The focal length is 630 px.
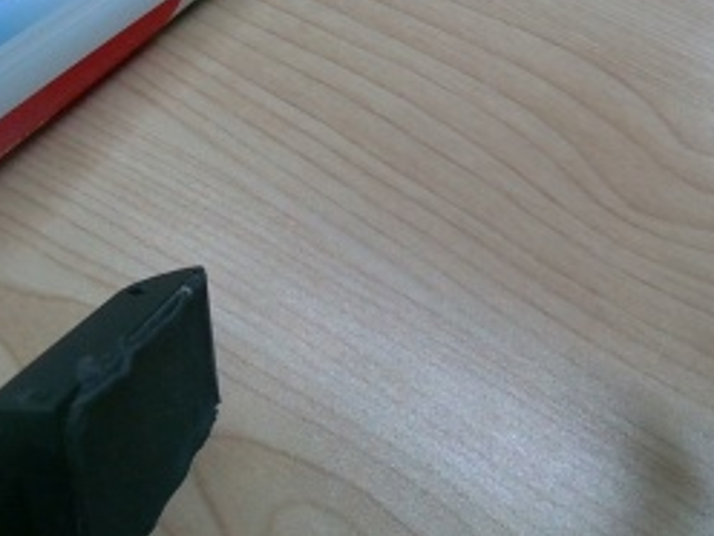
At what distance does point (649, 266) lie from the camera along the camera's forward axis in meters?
0.130

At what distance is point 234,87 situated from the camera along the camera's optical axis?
0.536 ft

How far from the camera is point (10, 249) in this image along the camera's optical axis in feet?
0.467

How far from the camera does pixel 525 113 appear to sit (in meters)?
0.153

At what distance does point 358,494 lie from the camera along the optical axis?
0.366ft

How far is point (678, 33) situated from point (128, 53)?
0.147m

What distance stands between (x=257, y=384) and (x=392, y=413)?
27 mm

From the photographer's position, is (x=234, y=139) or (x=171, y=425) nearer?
(x=171, y=425)

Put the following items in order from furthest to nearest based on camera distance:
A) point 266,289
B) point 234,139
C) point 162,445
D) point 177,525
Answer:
point 234,139
point 266,289
point 177,525
point 162,445

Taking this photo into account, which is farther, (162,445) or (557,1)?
(557,1)

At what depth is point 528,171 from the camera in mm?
144

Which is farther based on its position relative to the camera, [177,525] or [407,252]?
[407,252]

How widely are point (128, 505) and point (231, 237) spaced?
0.077 metres

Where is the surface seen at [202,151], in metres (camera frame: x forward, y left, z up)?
(0.153, 0.036, 0.028)

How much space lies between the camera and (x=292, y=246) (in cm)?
13.8

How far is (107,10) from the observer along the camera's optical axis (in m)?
0.151

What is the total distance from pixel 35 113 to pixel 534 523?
13.6cm

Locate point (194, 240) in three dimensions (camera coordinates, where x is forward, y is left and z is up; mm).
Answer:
(141, 35, 6)

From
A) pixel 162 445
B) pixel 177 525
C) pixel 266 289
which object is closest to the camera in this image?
pixel 162 445

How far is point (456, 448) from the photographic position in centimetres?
11.4

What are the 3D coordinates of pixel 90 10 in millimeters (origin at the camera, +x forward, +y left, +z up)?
(148, 60, 59)

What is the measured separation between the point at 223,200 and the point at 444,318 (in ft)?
0.188

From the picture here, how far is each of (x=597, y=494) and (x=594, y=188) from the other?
0.224ft
